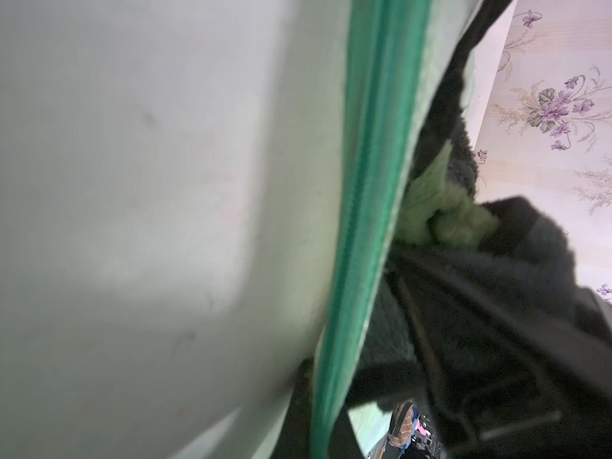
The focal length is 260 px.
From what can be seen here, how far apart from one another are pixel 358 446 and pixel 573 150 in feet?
2.119

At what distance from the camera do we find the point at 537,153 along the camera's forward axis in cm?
47.7

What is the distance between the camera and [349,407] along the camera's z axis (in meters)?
0.083

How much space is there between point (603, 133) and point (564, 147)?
51 mm

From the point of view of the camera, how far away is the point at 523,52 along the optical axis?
1.449 feet

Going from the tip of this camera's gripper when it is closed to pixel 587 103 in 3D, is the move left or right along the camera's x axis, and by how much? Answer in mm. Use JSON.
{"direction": "right", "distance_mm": 485}

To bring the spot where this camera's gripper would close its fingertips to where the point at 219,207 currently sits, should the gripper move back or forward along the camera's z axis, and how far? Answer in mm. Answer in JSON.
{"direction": "back", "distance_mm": 53}

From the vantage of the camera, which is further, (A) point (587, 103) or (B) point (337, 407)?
(A) point (587, 103)

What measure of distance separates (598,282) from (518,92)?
392 millimetres

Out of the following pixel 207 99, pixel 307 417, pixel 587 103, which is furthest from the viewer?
pixel 587 103

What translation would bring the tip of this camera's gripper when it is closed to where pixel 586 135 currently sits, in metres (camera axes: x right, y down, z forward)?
(0.499, -0.206, 0.335)

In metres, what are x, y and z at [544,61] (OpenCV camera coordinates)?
(0.425, -0.280, 0.431)

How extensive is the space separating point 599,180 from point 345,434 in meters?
0.662

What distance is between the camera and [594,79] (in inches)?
15.88

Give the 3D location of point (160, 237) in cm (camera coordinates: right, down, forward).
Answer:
(-2.1, 0.1, 3.8)

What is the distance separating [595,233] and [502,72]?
0.343 meters

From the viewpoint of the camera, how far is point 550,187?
48.3cm

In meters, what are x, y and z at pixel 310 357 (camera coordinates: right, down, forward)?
(0.002, 0.042, 0.091)

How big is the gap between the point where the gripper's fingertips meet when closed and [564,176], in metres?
0.632

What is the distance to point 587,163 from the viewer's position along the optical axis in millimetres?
442

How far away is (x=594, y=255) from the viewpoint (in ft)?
1.570

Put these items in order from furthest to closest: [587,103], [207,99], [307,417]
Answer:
[587,103] → [307,417] → [207,99]

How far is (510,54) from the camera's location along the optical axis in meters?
0.453

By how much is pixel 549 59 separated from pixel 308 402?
645mm

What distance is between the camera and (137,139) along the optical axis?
0.109 feet

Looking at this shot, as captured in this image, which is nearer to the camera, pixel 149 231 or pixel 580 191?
pixel 149 231

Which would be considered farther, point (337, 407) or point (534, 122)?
point (534, 122)
